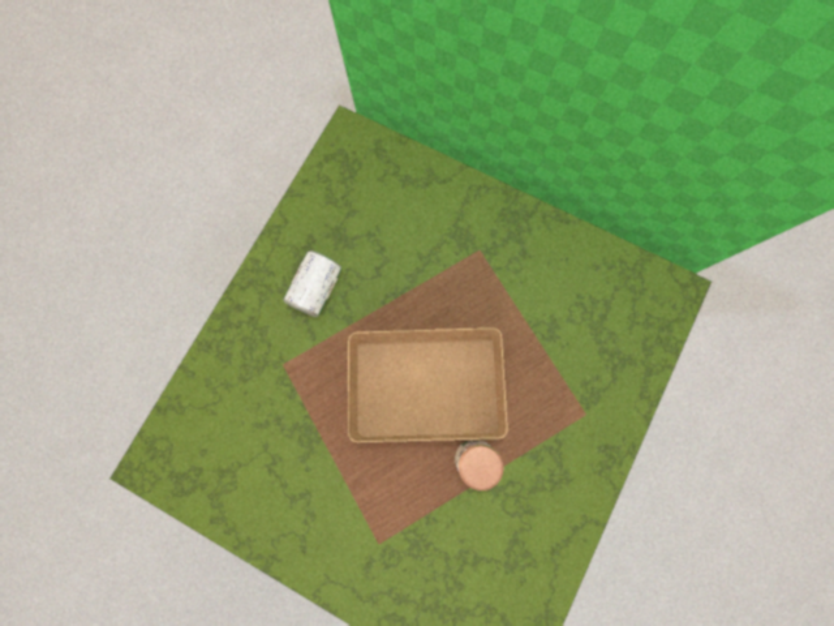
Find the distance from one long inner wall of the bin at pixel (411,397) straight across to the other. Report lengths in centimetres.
18.6 centimetres

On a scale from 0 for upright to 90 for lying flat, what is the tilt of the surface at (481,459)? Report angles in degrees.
90 degrees

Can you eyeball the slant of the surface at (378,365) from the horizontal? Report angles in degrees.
0 degrees

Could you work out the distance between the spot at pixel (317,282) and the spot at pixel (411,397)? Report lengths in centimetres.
28.3 centimetres

